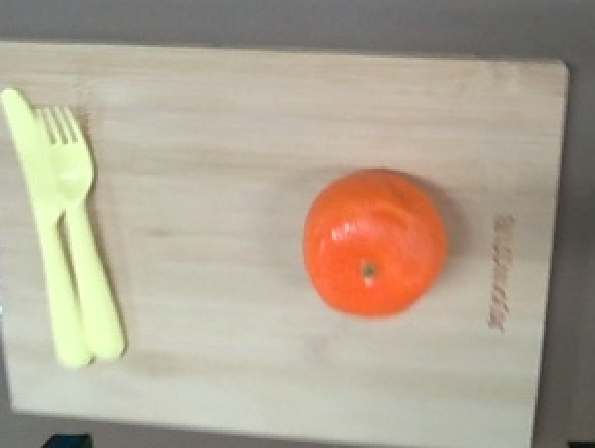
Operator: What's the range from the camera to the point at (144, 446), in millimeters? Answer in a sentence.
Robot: Looking through the camera, the point at (144, 446) is about 543 millimeters away.
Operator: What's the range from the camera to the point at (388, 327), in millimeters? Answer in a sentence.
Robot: Looking through the camera, the point at (388, 327) is about 464 millimeters away.
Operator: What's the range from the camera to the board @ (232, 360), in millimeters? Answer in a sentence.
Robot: Looking through the camera, the board @ (232, 360) is about 493 millimeters away.
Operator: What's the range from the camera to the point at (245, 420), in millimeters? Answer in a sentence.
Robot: Looking through the camera, the point at (245, 420) is about 508 millimeters away.
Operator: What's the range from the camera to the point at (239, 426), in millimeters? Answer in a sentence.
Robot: Looking through the camera, the point at (239, 426) is about 510 millimeters away.
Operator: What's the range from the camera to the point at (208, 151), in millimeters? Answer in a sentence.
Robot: Looking through the camera, the point at (208, 151) is about 446 millimeters away.
